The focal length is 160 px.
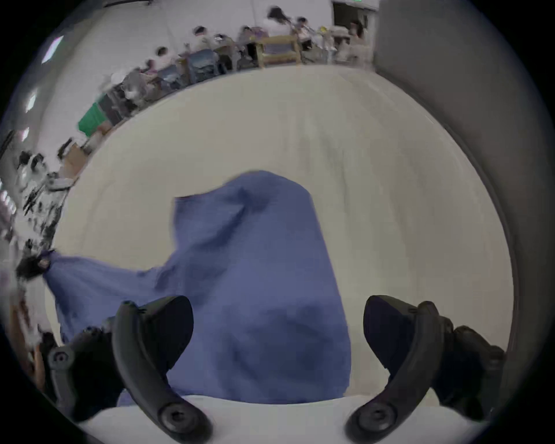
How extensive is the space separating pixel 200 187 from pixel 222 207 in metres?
0.06

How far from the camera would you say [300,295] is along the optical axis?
0.460ft

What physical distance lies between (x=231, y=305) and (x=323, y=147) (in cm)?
24.1

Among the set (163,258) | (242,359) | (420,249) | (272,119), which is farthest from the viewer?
(272,119)

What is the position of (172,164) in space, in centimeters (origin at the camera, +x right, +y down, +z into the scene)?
(-20.0, -11.1, 26.1)

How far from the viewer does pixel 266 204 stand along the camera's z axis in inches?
7.47

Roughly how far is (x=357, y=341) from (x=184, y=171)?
1.083 ft

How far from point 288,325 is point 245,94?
1.794 feet

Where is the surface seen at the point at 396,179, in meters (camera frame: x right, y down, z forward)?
(0.167, -0.061, 0.187)

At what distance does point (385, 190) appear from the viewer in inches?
7.13

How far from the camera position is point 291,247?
16.3 cm

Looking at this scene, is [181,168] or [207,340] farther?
[181,168]

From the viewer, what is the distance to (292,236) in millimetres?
169

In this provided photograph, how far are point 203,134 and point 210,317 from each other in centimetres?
33.4

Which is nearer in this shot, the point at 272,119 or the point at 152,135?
the point at 272,119

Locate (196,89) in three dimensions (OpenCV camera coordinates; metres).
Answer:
(-0.398, -0.654, 0.570)

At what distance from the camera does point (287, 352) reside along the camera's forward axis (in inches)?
4.58

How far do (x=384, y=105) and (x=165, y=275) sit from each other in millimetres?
571

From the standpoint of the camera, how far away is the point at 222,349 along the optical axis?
12.1 centimetres

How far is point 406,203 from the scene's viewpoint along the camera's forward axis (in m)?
0.17

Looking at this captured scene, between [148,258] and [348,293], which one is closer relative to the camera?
[348,293]

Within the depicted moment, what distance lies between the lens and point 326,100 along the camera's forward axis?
0.31 m

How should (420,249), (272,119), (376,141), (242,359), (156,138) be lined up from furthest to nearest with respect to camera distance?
(156,138) > (272,119) > (376,141) > (420,249) > (242,359)
